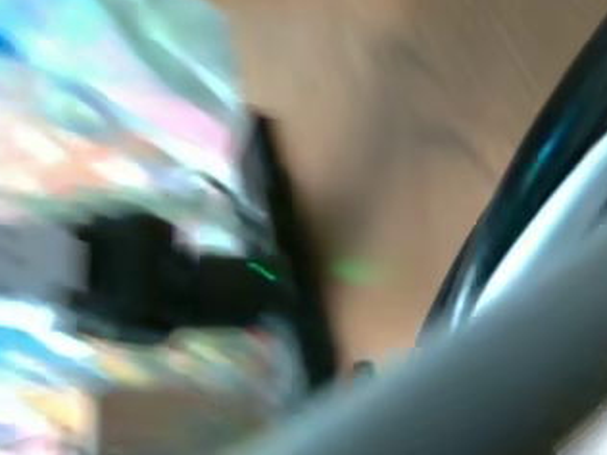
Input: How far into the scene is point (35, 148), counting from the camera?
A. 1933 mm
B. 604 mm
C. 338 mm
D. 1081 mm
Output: D. 1081 mm
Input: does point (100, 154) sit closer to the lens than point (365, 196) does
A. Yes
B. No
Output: B. No
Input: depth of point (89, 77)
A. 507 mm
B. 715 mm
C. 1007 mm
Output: C. 1007 mm
